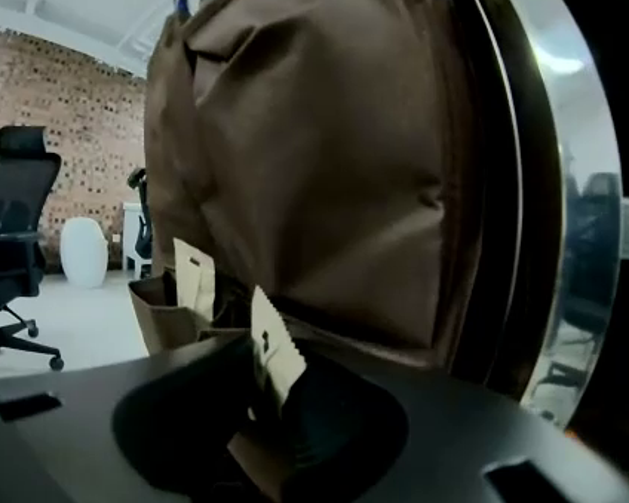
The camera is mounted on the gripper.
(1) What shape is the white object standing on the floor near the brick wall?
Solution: Rounded, like a barrel
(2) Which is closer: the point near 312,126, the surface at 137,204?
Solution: point near 312,126
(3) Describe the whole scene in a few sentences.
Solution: A large piece of brown fabric, possibly a bag or cover, fills much of the view, with dark gripper parts in front of it holding a pale piece with a jagged edge. Behind it on the left is a bright room with a patterned brick wall, a black office chair and a white rounded object on a pale floor. A curved, shiny surface runs down the right side.
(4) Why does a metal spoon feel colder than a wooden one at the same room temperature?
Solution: Metal conducts heat away from your hand faster than wood does.
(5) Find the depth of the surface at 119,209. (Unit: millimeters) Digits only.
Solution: 1950
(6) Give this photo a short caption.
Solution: Gripper in front of large brown fabric
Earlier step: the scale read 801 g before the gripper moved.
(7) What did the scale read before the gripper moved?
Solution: 801 g
